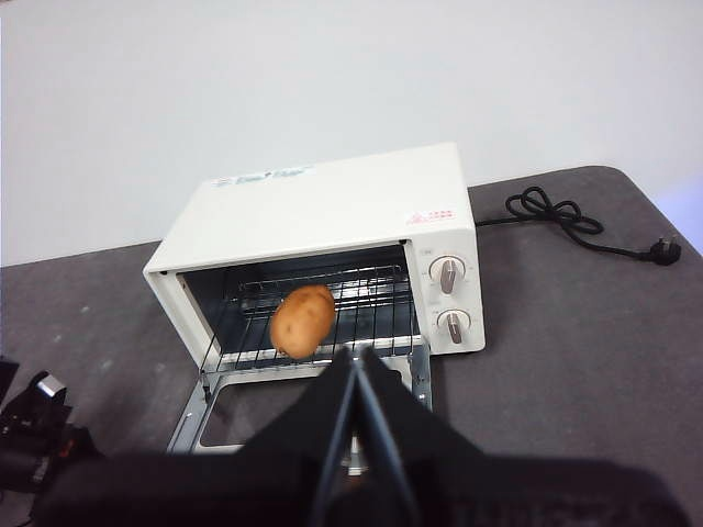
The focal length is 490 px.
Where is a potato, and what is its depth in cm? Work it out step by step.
Location: (303, 317)
Edge pixels: (279, 350), (327, 287)
Size in the image = sqrt((327 - 279)^2 + (350 - 287)^2) = 79 px
True size ≈ 9.2 cm
Distance = focal length * true size / size in the image = 490 * 9.2 / 79 = 57.1 cm
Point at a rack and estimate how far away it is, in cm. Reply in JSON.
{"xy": [375, 304], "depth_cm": 65.2}
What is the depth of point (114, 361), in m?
0.74
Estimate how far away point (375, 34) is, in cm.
78.5
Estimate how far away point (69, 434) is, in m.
0.46
